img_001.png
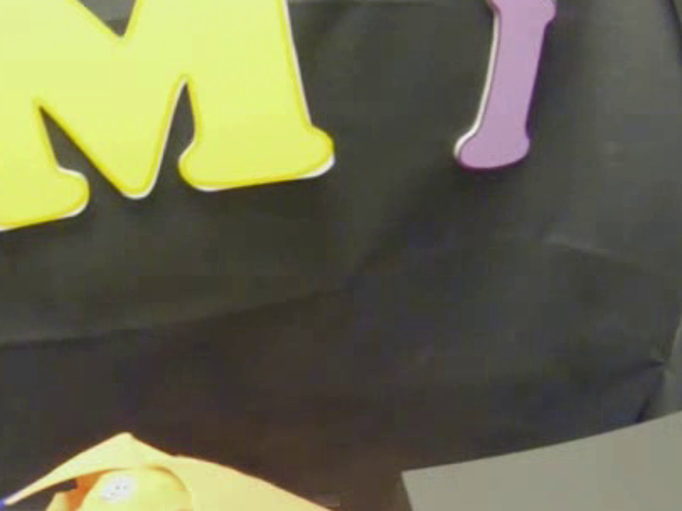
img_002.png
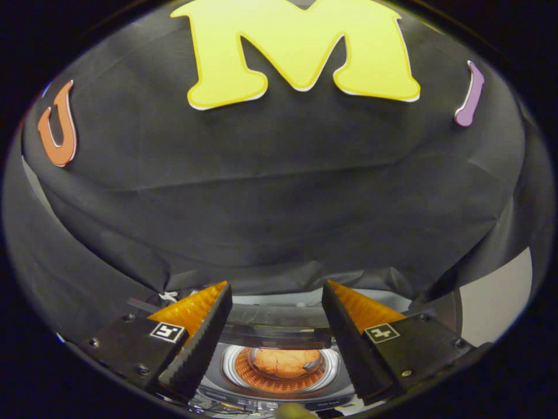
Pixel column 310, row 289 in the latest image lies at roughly 93.0 cm from the camera.
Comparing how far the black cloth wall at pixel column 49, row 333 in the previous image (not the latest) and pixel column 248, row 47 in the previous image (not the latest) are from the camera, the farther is the black cloth wall at pixel column 49, row 333 in the previous image (not the latest).
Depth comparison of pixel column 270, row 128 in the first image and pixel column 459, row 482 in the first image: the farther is pixel column 270, row 128 in the first image.
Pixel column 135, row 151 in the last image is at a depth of 28.7 cm.
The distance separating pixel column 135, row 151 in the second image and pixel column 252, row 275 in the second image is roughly 81.4 cm.
